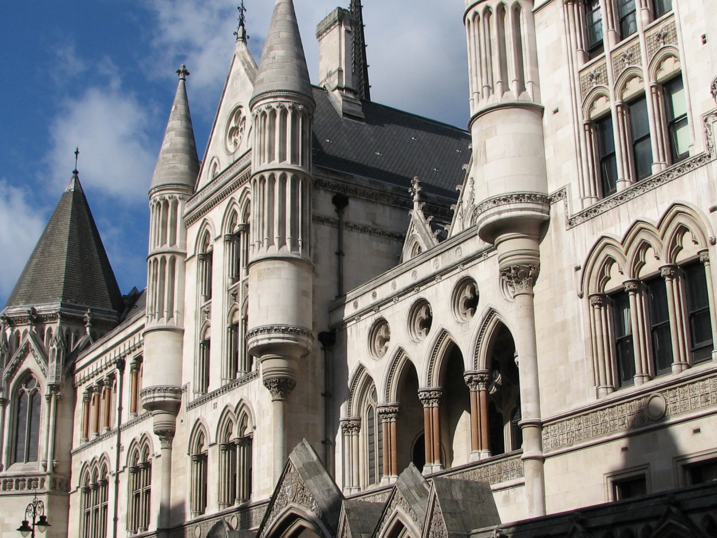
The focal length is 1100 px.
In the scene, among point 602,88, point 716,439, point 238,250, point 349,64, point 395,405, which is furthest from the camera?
point 349,64

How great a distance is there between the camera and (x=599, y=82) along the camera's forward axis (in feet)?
76.5

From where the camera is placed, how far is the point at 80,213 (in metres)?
57.8

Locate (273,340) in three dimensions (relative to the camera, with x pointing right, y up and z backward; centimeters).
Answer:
(-243, -202, -3146)

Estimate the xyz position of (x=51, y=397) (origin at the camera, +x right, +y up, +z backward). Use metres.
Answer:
(-13.93, -5.82, -50.38)

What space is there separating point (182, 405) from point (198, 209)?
6946mm

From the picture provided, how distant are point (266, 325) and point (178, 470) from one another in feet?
29.8

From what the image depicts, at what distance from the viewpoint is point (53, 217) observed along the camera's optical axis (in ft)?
188

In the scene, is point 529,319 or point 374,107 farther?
point 374,107

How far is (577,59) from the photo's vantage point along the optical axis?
78.7 ft

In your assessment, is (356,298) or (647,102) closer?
(647,102)

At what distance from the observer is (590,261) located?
73.5 feet

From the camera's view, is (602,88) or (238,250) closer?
(602,88)

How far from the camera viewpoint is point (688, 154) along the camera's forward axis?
69.3 ft

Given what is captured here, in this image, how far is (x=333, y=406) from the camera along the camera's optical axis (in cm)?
3190

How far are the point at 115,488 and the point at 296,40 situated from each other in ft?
64.8

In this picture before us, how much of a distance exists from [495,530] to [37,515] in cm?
3362

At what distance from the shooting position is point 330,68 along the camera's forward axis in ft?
147

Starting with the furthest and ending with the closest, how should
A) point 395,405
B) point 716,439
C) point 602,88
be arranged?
1. point 395,405
2. point 602,88
3. point 716,439

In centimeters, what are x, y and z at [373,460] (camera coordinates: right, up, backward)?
(42, -527, -3034)

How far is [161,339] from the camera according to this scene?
39375 millimetres

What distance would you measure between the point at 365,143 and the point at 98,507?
19.3 metres

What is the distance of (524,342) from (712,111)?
621 centimetres
